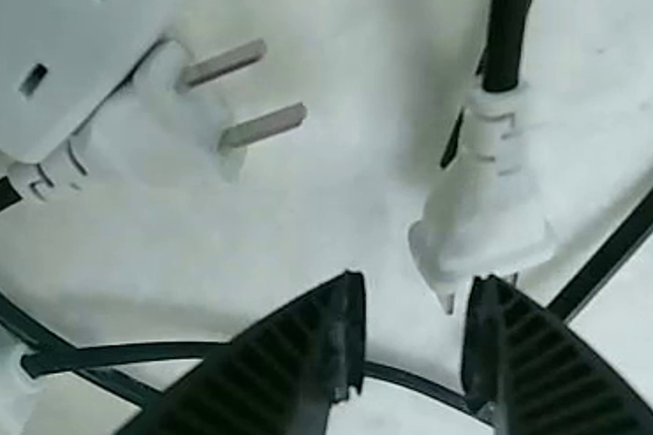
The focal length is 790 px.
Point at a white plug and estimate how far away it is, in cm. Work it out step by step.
Position in the image: (479, 213)
Endpoints: (424, 208), (539, 186)
Size in pixels = sqrt((539 - 424)**2 + (208 - 186)**2) = 117 px
True size ~ 2.0 cm
Depth = focal length * true size / size in pixels = 790 * 2.0 / 117 = 13.5 cm
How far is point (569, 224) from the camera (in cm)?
14.7
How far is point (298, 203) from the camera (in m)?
0.15
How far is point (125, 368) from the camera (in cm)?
17.8
